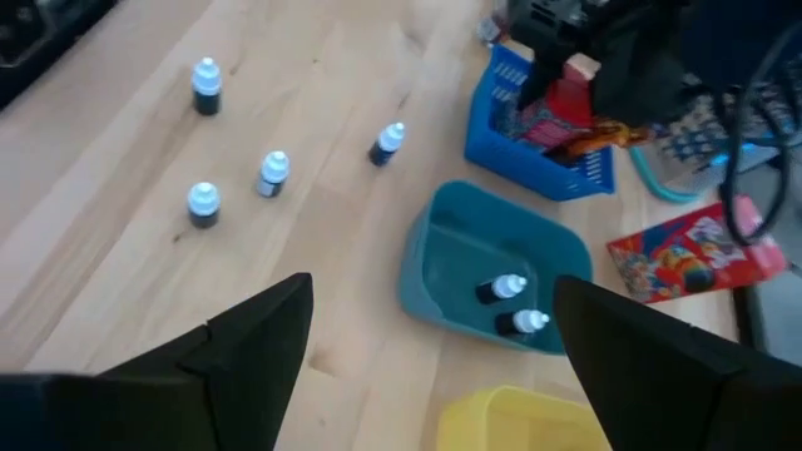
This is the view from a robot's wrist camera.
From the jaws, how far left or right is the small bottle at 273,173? left: 9.5 centimeters
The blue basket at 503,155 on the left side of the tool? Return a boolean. false
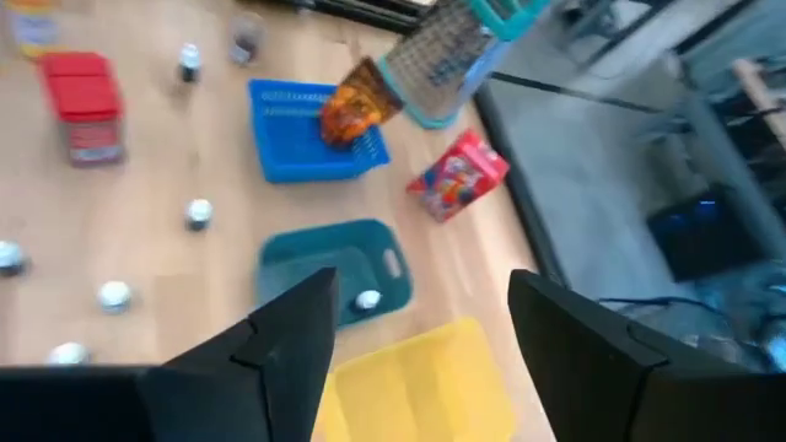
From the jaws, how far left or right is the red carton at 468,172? right: 8.4 centimeters
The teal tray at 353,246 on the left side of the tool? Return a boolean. true
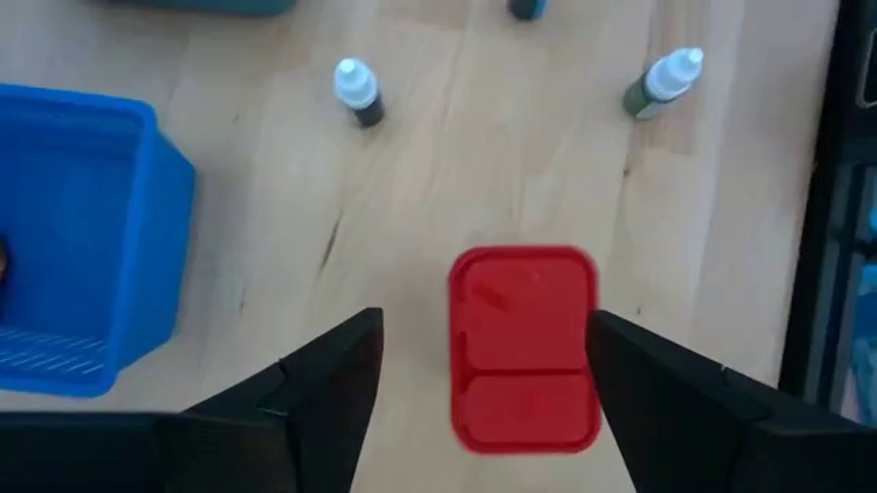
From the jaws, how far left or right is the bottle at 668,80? right: 8.6 centimeters
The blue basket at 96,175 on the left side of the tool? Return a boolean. true
